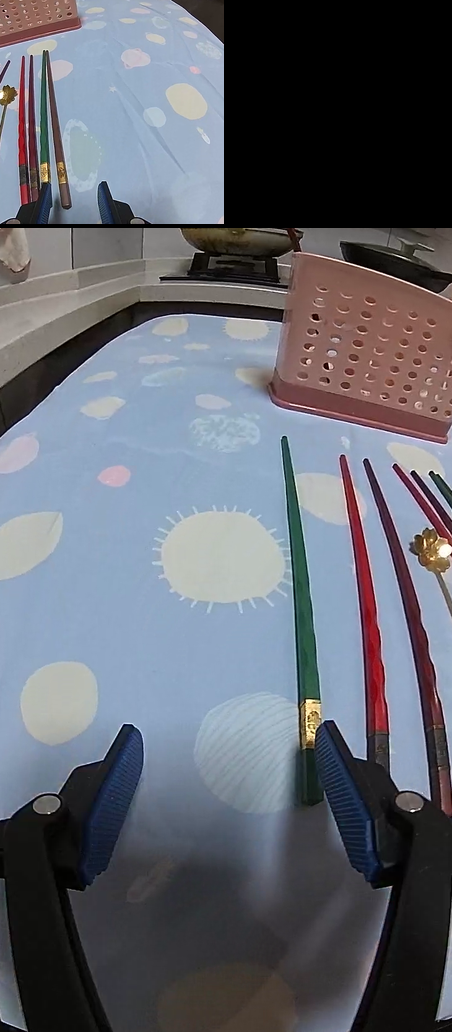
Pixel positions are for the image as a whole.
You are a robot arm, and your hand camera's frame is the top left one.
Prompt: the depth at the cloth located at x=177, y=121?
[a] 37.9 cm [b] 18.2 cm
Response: b

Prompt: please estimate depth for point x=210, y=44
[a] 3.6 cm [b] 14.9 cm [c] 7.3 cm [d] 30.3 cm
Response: d

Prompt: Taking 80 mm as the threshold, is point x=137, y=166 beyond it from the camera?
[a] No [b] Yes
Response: b

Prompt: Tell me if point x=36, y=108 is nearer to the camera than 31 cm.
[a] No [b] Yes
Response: b

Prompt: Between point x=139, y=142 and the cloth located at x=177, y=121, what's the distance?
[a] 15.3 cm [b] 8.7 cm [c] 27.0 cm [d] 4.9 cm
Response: d

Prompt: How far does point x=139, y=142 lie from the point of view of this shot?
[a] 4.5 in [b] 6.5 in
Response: b

